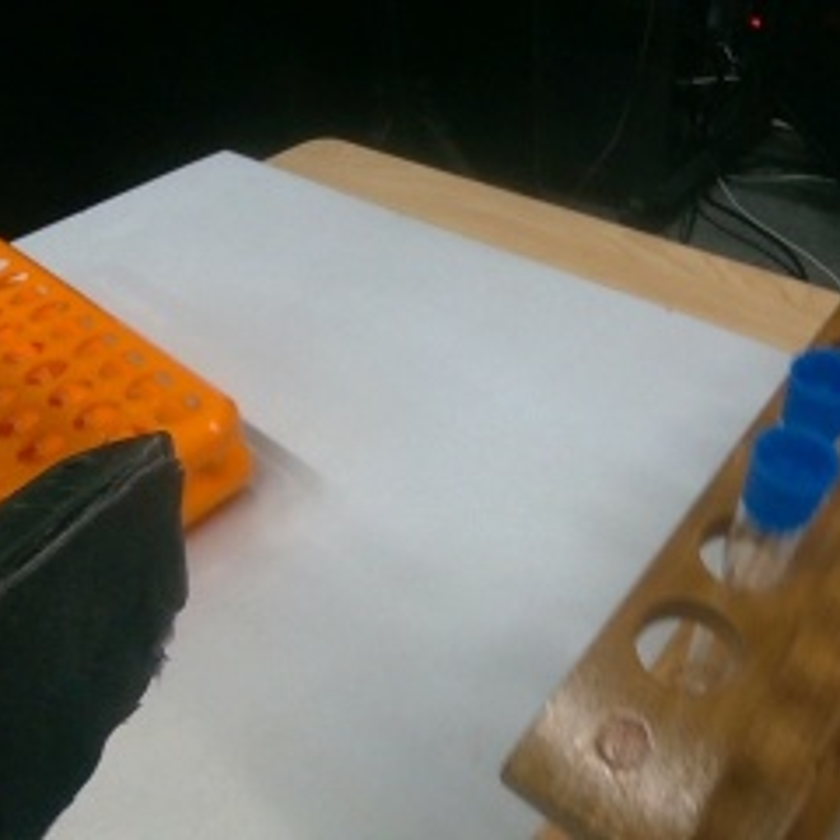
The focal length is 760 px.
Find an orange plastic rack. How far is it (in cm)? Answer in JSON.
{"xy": [64, 383], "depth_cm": 30.7}
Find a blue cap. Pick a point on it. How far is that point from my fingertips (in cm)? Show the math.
Where the fingertips would meet: pixel (535, 463), depth ≈ 11.2 cm
Blue cap: pixel (792, 463), depth ≈ 14.9 cm
Ahead = object depth - fingertip depth = 14.9 - 11.2 = 3.7 cm
Right of the fingertips ≈ 5.3 cm
Down from the fingertips ≈ 0.2 cm
Distance = sqrt(ahead^2 + right^2 + down^2) = sqrt(3.7^2 + 5.3^2 + 0.2^2) = 6.5 cm
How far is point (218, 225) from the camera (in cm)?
51.0
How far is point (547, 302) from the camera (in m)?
0.415
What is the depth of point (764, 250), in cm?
165.6
